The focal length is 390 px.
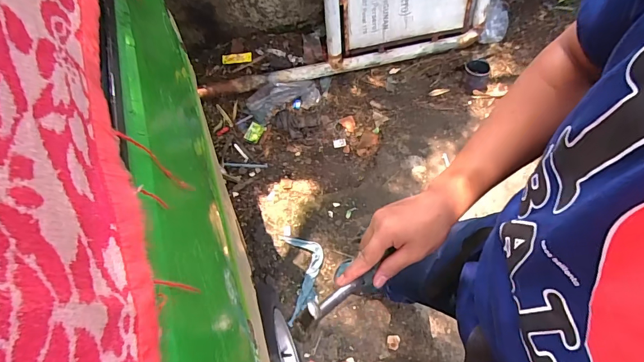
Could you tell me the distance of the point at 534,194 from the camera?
325 mm

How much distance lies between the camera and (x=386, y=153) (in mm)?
1446

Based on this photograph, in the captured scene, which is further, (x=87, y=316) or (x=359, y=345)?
(x=359, y=345)

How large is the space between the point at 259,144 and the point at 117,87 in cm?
107.2

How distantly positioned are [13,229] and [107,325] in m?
0.092

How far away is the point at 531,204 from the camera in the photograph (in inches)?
12.92

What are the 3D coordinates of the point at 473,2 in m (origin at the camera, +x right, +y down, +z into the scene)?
(0.622, -0.732, 1.580)

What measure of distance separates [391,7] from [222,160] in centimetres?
87.2

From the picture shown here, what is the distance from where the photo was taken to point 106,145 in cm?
37.8

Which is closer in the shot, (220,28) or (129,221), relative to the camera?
(129,221)

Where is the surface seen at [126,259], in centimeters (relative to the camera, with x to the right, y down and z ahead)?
(-16.9, 6.8, 33.4)

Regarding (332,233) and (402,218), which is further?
(332,233)

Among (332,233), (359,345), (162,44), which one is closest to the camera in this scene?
(162,44)

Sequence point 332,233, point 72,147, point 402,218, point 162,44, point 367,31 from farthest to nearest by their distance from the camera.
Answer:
point 367,31 → point 332,233 → point 162,44 → point 402,218 → point 72,147

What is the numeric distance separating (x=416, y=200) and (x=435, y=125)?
1.121 m

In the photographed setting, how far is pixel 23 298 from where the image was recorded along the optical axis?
21.4 cm

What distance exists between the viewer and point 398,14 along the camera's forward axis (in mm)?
1497

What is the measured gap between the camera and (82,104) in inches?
14.55

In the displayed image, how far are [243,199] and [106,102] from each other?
1017 millimetres

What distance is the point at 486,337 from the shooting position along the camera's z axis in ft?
1.307

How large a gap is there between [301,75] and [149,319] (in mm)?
1338

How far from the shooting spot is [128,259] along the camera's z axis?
1.102 feet

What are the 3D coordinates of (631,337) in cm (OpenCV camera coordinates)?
(16.5, 8.3, 20.5)
